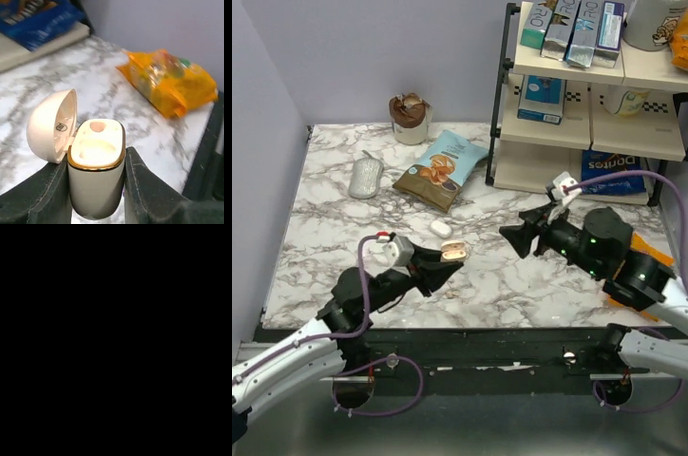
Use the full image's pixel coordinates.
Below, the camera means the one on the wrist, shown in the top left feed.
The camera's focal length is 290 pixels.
<question>Which has the larger depth value, the charging case at (95, 173) or the orange bag at (169, 80)? Use a full sentence.</question>
<answer>Of the pair the charging case at (95, 173) and the orange bag at (169, 80), the one farther out is the orange bag.</answer>
<question>To pick up the orange bag at (169, 80), how wide is it across (mm)? Use a full sentence.</question>
<answer>The estimated width of the orange bag at (169, 80) is 117 mm.</answer>
<question>Estimate how far the orange bag at (169, 80) lies from the charging case at (95, 173) in the physical scene. (in mm) Use a full sentence.</question>
<answer>From the charging case at (95, 173) to the orange bag at (169, 80) it is 497 mm.</answer>
<question>How long is the orange bag at (169, 80) in actual size (mm)? Use a full sentence.</question>
<answer>At full length, the orange bag at (169, 80) measures close to 167 mm.</answer>
